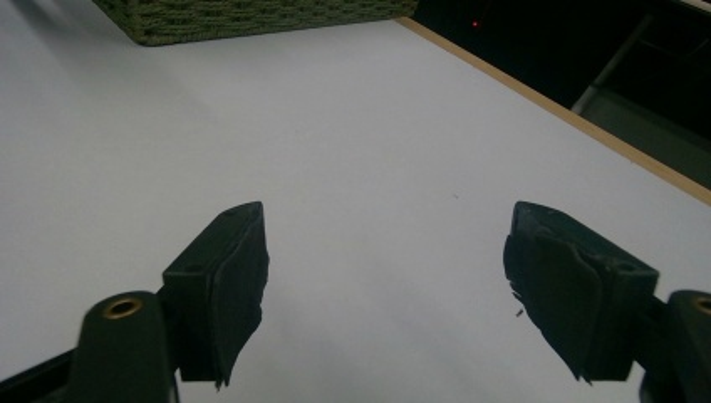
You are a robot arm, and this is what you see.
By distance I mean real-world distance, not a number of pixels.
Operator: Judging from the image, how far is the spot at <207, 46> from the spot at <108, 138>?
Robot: That's roughly 0.145 m.
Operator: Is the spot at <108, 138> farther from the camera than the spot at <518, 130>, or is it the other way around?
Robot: I think the spot at <518, 130>.
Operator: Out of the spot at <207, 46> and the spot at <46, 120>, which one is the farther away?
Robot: The spot at <207, 46>, it's more distant.
